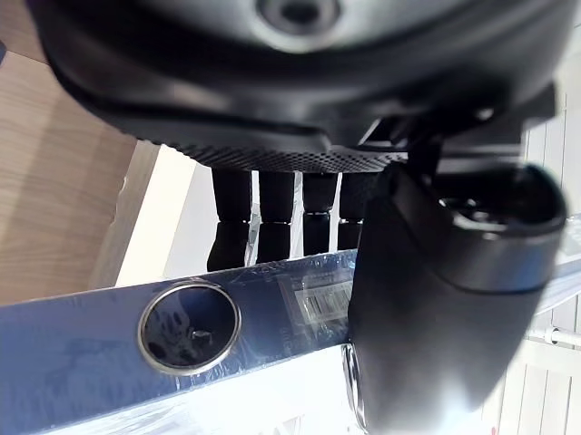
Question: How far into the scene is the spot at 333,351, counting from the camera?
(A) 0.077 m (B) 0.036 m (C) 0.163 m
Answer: A

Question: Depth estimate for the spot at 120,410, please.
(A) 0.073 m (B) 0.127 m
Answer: A

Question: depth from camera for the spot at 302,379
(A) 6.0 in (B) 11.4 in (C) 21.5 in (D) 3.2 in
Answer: D

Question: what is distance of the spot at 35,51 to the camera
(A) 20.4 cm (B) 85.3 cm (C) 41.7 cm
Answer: C

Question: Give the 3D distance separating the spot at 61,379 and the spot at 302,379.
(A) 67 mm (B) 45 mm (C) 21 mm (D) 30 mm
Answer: A

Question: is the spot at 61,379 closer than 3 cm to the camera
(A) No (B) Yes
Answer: A

